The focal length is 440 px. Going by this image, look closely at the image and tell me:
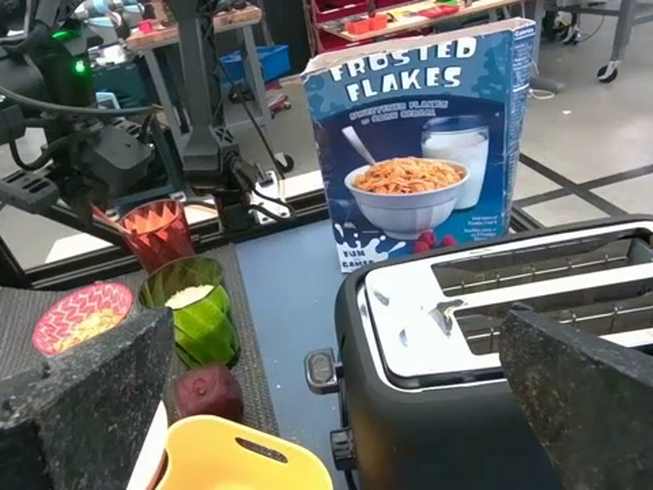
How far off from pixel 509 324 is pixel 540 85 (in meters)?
3.720

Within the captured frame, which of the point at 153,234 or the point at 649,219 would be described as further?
the point at 153,234

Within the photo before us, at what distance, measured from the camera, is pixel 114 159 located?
43.4 centimetres

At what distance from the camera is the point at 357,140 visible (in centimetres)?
46.6

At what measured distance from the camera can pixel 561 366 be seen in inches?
3.39

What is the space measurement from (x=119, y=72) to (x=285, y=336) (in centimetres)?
244.0

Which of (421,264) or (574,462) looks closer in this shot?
(574,462)

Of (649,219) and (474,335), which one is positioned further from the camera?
(649,219)

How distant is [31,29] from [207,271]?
26.8cm

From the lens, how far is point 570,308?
0.831ft

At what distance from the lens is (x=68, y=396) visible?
0.061 metres

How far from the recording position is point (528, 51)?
0.408 metres

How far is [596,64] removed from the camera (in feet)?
11.294

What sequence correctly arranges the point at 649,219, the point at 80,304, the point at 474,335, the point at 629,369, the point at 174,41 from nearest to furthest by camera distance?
the point at 629,369 → the point at 474,335 → the point at 649,219 → the point at 80,304 → the point at 174,41

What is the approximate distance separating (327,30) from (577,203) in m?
2.136

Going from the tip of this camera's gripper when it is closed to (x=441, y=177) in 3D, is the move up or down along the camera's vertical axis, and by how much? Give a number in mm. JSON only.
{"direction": "up", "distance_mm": 90}

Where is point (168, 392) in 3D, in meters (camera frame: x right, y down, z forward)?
(-0.174, 0.162, 0.465)

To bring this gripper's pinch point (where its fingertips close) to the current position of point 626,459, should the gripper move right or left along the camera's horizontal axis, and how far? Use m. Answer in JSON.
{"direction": "right", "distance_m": 0.046}

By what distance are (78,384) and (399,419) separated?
179 millimetres

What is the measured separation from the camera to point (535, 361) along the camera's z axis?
0.093 m

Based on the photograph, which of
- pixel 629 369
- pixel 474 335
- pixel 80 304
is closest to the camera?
pixel 629 369

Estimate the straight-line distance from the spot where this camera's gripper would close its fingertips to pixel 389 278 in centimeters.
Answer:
17.9

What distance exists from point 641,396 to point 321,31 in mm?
3689

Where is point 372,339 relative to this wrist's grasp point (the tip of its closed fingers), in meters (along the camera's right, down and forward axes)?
(0.024, 0.033, 0.137)

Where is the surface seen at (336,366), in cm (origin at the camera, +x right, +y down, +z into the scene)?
(0.6, 7.5, 26.9)

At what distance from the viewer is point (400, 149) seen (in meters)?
0.464

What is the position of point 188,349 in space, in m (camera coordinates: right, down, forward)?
(-0.140, 0.106, 0.434)
